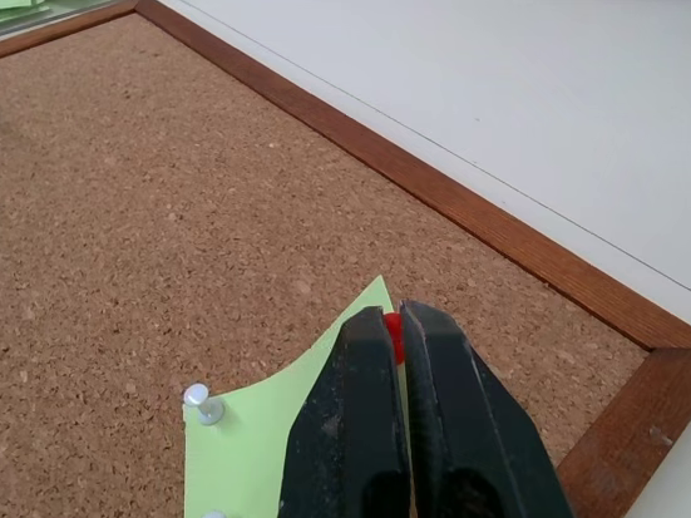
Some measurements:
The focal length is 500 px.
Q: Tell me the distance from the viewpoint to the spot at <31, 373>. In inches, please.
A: 6.0
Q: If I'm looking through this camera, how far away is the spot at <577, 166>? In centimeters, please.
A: 23.4
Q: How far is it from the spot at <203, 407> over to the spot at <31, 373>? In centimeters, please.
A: 6.2
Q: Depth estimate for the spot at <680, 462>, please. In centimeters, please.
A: 14.2
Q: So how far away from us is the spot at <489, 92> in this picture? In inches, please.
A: 10.9
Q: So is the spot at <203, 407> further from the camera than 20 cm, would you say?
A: no
